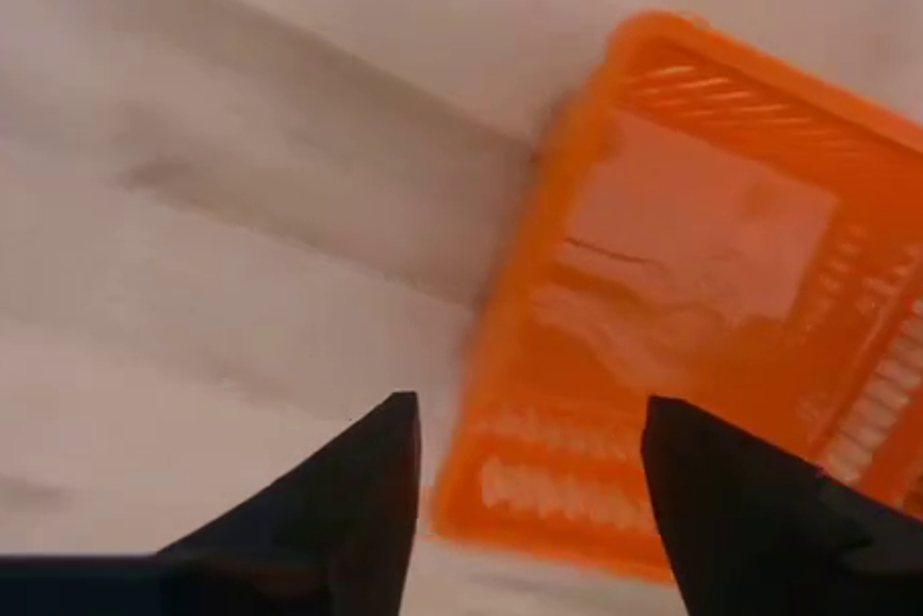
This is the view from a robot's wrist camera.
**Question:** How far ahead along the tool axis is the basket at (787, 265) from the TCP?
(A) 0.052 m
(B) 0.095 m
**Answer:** B

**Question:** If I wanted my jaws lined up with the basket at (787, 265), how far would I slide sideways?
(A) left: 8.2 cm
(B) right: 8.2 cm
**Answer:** B

